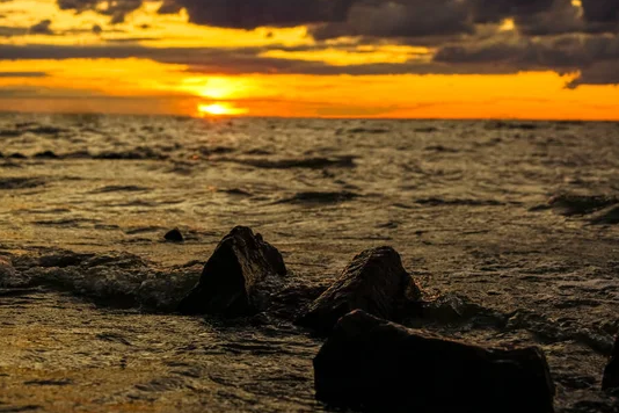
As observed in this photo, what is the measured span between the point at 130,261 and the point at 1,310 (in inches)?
85.7

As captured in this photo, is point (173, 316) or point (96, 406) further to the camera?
point (173, 316)

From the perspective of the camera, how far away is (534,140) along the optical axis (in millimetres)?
58943

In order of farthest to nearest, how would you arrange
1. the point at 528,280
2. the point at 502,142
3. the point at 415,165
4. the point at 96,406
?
the point at 502,142 → the point at 415,165 → the point at 528,280 → the point at 96,406

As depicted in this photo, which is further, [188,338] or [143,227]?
[143,227]

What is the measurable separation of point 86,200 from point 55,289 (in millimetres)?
8859

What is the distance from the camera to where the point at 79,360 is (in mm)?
4984

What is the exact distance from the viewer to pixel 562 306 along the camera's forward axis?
6.85m

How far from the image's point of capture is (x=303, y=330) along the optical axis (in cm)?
599

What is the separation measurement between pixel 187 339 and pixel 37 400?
5.30 feet

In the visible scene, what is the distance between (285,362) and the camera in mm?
5138

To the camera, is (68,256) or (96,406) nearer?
(96,406)

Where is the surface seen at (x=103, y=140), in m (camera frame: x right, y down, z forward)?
(-12.75, -4.06, 46.23)

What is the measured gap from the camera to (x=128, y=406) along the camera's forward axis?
4132 mm

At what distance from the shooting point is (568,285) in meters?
7.80

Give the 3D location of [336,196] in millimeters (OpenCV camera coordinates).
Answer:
(626, -227, 17242)

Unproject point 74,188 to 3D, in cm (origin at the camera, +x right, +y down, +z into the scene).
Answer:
(-571, -44, 1816)

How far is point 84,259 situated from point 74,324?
2751mm

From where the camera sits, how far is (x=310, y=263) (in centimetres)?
899

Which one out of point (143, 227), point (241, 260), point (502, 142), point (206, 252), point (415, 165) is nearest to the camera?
point (241, 260)

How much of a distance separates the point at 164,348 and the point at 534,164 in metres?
27.1

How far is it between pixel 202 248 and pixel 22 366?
17.6 feet

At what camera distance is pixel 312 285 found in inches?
274
